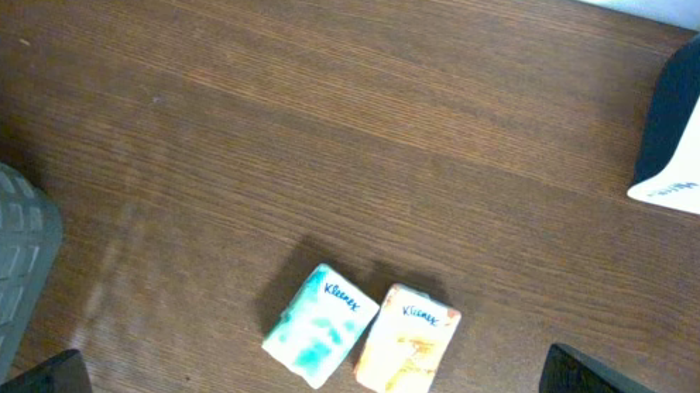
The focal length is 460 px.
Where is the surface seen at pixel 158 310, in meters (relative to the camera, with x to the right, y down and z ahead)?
(-0.153, 0.091, 0.353)

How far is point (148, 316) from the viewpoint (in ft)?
1.157

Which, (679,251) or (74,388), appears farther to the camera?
(679,251)

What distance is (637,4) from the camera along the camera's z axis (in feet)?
1.224

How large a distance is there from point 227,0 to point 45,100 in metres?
0.176

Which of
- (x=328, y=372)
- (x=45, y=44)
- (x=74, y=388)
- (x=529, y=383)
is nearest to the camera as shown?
(x=74, y=388)

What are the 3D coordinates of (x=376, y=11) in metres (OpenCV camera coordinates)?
(0.021, -0.152, 0.383)

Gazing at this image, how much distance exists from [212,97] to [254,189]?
8.5 centimetres

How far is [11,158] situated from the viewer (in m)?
0.365

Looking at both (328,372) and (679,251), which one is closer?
(328,372)

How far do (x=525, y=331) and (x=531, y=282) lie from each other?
0.124ft

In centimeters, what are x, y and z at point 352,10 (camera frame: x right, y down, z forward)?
(0.1, -15.3, 38.3)

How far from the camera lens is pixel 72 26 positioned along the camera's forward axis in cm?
37.8

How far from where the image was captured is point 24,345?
348 mm

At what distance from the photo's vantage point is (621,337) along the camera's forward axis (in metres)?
0.357

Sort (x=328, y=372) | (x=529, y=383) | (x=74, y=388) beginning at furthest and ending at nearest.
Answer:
1. (x=529, y=383)
2. (x=328, y=372)
3. (x=74, y=388)

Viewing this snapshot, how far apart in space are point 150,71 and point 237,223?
14.9cm

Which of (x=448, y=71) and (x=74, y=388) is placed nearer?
(x=74, y=388)

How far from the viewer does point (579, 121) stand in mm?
375

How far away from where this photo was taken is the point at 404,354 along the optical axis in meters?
0.327

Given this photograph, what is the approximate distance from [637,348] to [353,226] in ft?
0.767

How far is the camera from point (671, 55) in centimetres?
38.2

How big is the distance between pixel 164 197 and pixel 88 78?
0.123 metres
